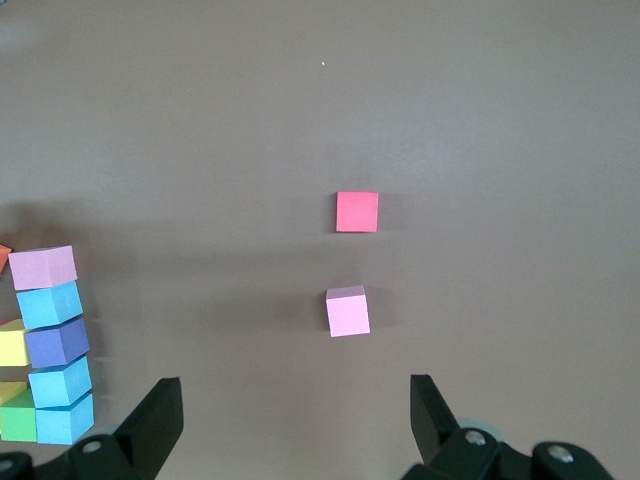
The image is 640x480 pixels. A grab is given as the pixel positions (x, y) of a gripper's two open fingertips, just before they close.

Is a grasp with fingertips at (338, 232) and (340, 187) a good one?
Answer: Yes

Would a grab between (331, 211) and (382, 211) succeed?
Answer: Yes

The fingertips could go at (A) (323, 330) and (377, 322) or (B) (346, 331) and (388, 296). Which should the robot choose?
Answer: A

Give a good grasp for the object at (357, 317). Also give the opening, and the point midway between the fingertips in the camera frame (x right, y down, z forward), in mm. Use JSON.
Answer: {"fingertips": [[323, 312], [372, 306]], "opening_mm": 80, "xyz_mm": [40, 108, 618]}

